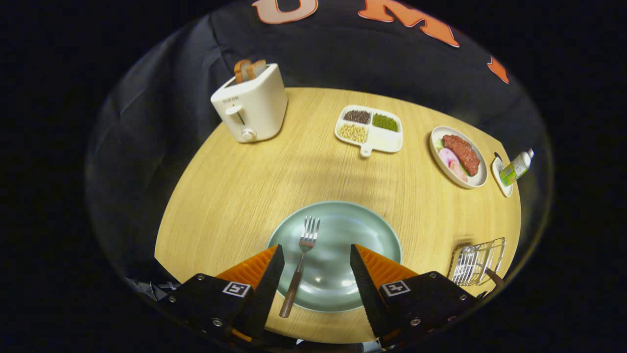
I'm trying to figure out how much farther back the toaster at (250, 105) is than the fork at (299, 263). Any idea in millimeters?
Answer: 50 millimeters
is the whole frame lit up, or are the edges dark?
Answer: the middle is well lit but the edges and corners are black.
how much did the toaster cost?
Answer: can't tell from the photo
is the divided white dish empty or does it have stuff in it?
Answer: it has stuff in it, with small bean-like or grain-like bits in its sections.
